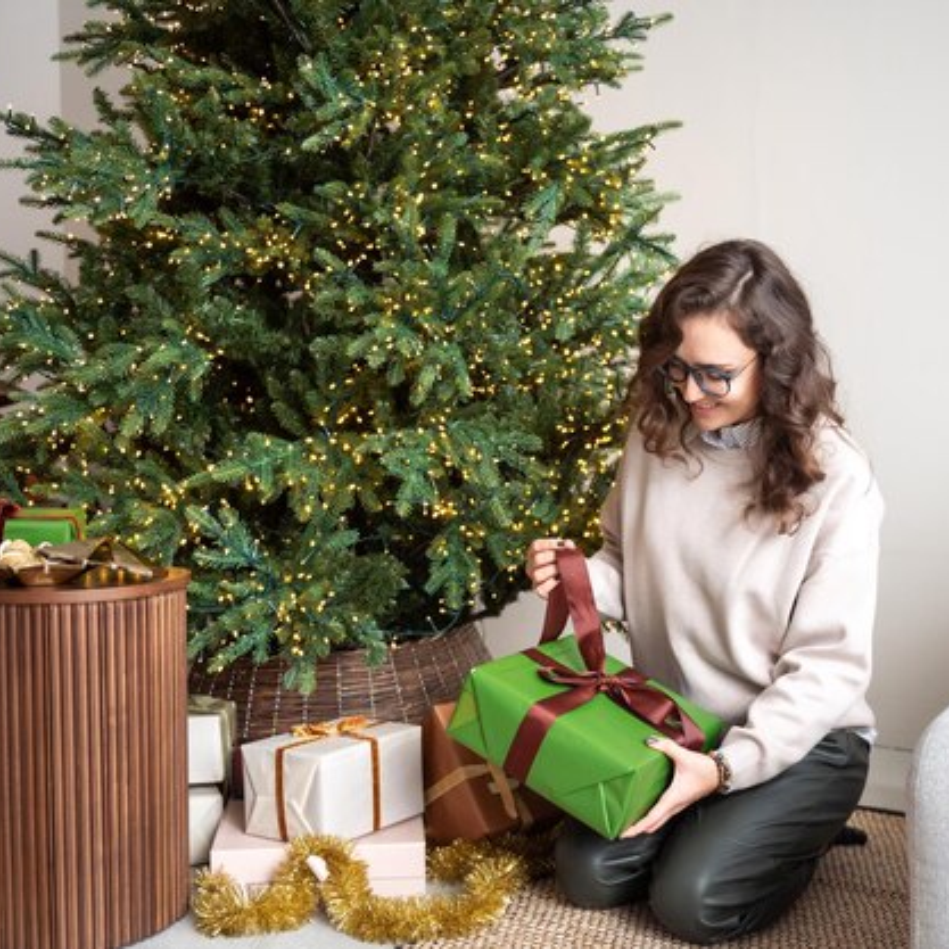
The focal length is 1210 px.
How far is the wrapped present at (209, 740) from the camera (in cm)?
202.3
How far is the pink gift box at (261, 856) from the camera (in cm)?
190.6
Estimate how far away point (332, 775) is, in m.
1.95
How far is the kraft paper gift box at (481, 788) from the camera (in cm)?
201.6
